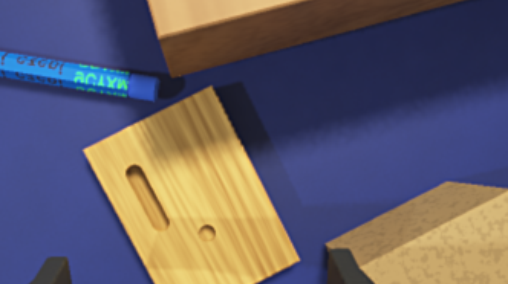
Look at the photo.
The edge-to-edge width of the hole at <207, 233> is 0.2 inches.
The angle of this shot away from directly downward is 7 deg.
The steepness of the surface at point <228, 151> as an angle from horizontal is 0 deg.
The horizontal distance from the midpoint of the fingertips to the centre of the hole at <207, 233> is 0.3 inches.
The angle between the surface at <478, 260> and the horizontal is 0 deg.
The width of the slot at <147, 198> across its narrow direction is 0.2 inches.
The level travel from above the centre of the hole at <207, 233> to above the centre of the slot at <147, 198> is 0.8 inches.
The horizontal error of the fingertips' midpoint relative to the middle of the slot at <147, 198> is 0.9 inches.
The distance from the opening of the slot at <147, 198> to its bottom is 0.2 inches.
